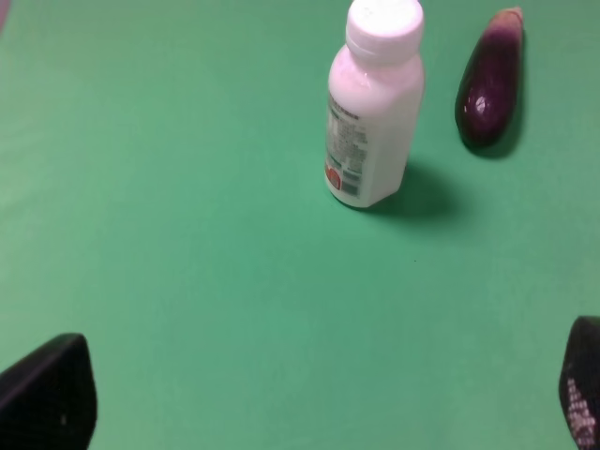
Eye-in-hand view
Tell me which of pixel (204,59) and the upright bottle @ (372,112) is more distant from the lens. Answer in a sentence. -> Between the upright bottle @ (372,112) and pixel (204,59), the one that lies farther from the camera is pixel (204,59).
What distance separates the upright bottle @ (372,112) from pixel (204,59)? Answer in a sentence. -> The upright bottle @ (372,112) and pixel (204,59) are 22.3 cm apart.
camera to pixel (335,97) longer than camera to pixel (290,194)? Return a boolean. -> False
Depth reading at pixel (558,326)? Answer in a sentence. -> The photo places pixel (558,326) at a depth of 36.8 cm.
